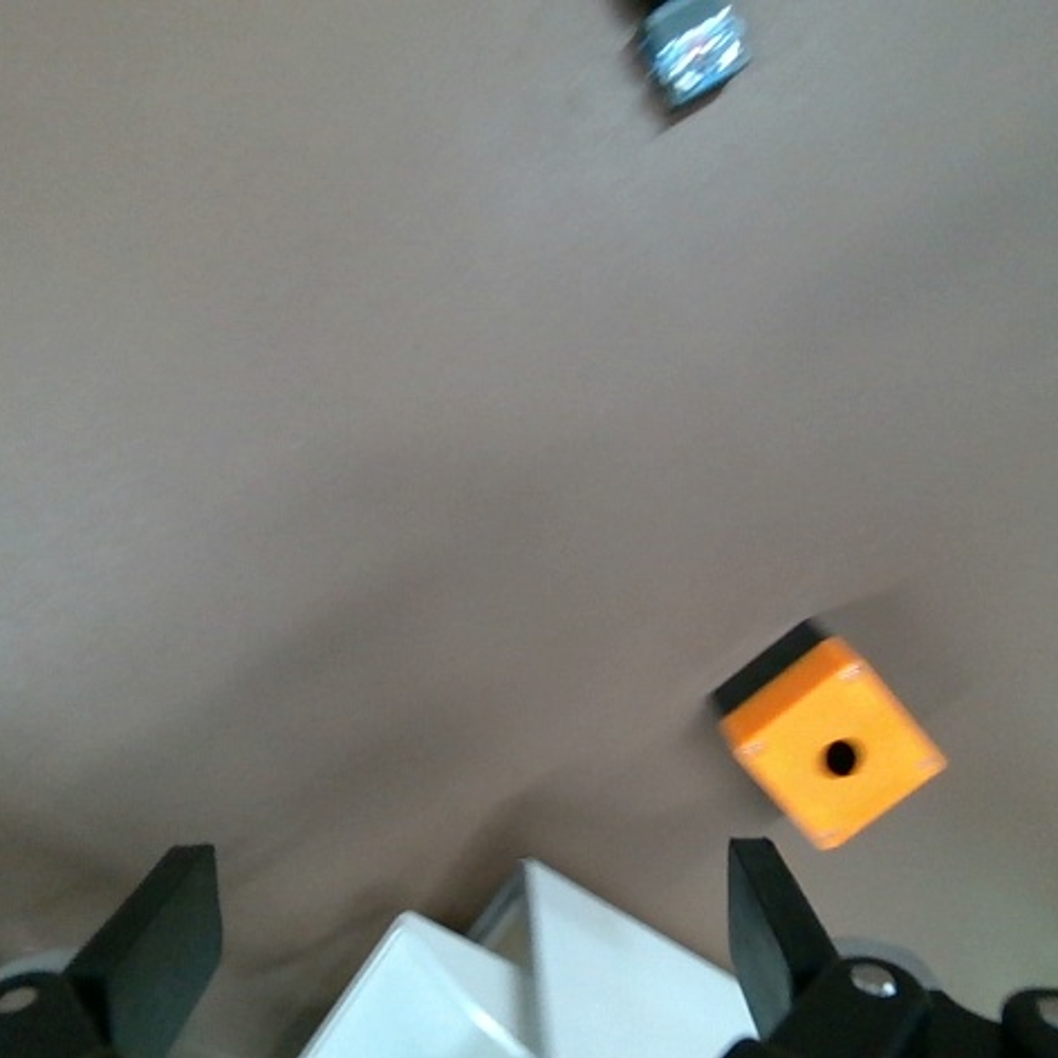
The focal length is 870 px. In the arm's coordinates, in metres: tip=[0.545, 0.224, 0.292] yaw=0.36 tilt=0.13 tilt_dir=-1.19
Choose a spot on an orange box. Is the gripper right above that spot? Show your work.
Orange box: at (817, 727)
Where the gripper would land: (501, 517)
Error right in the image ~ 0.152 m
Error up in the image ~ -0.093 m
Image right, in the arm's axes = (cos(yaw), sin(yaw)) = (cos(0.36), sin(0.36)) = (0.936, 0.352)
Image up, in the arm's axes = (-sin(yaw), cos(yaw)) = (-0.352, 0.936)
Move = error right * image right + error up * image up = 0.152 * (0.936, 0.352) + (-0.093) * (-0.352, 0.936) = (0.175, -0.034) m
Target = tip + move = (0.545, 0.224) + (0.175, -0.034) = (0.720, 0.190) m
Length of the move = sqrt(0.175**2 + (-0.034)**2) = 0.178 m
Lined up (within 0.02 m)? 0.178 >= 0.02, so no
